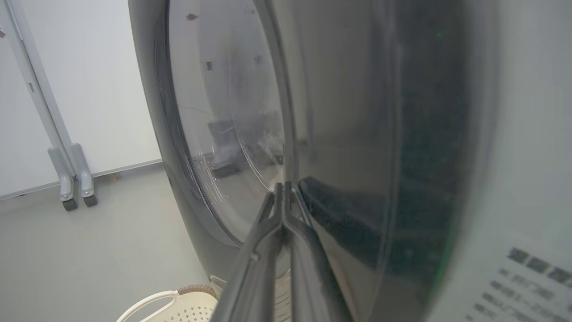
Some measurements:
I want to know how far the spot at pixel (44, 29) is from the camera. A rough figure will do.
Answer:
approximately 0.73 meters
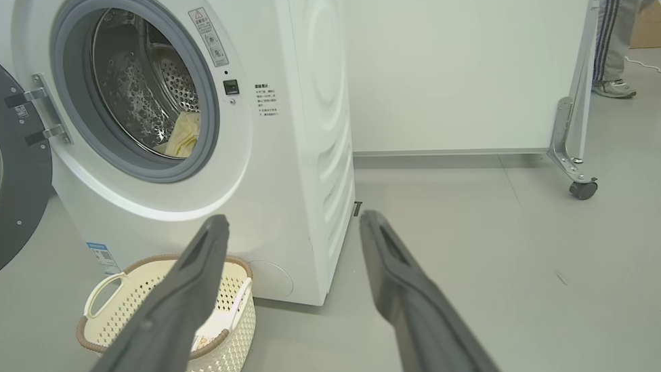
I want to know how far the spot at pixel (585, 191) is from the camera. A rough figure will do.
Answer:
approximately 0.93 meters
